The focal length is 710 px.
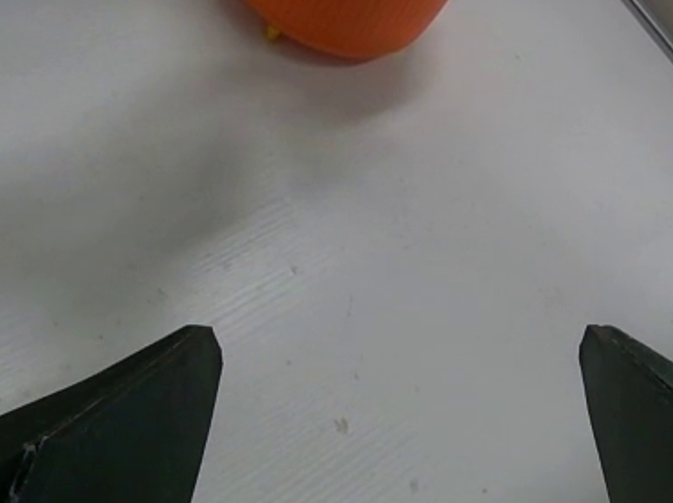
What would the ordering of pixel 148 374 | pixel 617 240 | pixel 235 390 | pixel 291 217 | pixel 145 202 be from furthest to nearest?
pixel 617 240, pixel 291 217, pixel 145 202, pixel 235 390, pixel 148 374

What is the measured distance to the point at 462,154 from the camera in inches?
17.96

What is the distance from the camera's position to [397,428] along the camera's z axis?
1.151 ft

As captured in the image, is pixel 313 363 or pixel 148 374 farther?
pixel 313 363

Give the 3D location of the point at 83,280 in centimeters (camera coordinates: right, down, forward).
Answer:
(-11.2, 1.3, 33.3)

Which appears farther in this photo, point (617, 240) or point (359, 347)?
point (617, 240)

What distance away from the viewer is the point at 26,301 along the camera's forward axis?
1.050 feet

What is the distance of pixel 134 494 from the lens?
4.34 inches

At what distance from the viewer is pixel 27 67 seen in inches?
14.72

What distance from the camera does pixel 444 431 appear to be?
359mm

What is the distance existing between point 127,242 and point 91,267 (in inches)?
0.82

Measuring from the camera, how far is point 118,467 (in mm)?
105

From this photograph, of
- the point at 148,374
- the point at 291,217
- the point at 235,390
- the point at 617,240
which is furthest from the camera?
the point at 617,240

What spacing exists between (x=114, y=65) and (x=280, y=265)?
14.0 cm

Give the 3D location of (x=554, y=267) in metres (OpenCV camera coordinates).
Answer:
(0.140, 0.010, 0.439)

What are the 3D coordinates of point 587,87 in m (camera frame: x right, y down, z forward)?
(0.199, -0.131, 0.542)

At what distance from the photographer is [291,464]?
1.066ft

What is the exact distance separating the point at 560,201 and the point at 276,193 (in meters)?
0.201

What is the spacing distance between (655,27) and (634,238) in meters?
0.289

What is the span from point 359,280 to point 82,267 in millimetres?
136

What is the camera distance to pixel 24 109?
1.189 ft

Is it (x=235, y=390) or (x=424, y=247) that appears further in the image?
(x=424, y=247)

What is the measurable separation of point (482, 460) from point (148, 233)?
0.202 meters
